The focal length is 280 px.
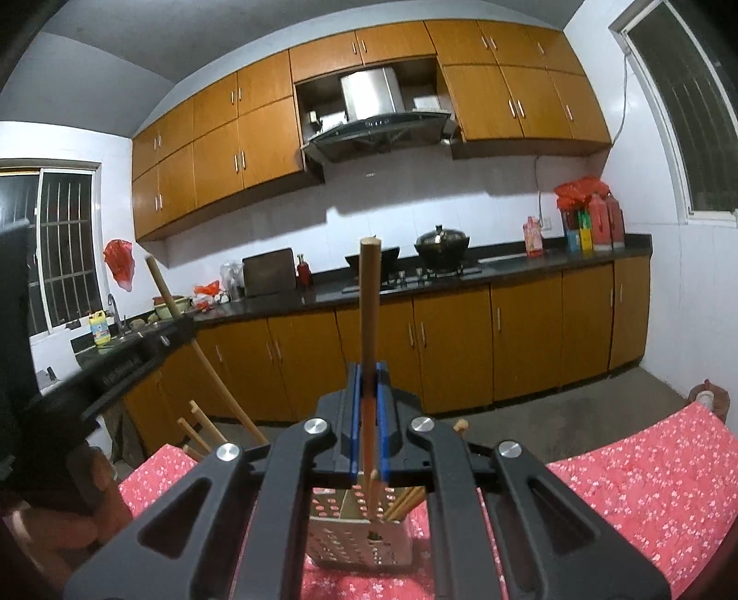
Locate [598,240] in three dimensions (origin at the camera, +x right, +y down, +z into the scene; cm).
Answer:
(142.8, -37.6, 129.0)

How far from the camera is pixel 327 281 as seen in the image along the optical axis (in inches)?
75.07

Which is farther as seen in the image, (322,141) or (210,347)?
(210,347)

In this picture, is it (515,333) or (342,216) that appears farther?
(342,216)

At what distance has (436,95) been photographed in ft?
5.12

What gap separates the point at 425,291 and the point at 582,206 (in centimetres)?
127.7

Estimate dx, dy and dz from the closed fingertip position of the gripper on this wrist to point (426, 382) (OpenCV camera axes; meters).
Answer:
(0.303, 0.383, 1.262)

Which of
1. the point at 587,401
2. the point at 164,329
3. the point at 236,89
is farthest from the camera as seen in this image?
the point at 236,89

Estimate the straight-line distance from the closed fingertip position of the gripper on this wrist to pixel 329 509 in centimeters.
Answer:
24.0

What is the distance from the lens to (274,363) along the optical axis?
148.0 cm

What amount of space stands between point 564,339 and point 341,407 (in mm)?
1568

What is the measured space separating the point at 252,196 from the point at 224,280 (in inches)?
25.86

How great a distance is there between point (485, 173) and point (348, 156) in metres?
0.92

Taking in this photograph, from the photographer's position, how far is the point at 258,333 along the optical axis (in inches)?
57.33

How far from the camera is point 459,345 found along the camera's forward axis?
4.345 feet

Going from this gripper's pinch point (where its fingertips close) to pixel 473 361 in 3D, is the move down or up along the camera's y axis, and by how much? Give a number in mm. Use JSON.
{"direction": "down", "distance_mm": 268}

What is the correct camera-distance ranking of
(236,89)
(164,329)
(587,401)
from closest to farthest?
(164,329) < (587,401) < (236,89)

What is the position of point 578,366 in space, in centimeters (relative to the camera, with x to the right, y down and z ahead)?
(120.0, 37.3, 125.1)

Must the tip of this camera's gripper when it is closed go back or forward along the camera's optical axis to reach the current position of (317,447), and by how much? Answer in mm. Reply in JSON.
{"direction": "back", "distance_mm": 56}

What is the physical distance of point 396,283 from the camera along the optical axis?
141.2 centimetres

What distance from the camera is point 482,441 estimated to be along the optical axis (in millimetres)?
1170

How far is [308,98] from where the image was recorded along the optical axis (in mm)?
1540

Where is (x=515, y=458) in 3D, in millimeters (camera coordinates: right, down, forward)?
(42, 45, 63)

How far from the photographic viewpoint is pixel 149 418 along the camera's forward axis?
1.18 meters

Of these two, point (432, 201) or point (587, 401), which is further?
point (432, 201)

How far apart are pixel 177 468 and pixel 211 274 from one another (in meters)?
1.95

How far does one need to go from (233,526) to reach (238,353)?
5.379 ft
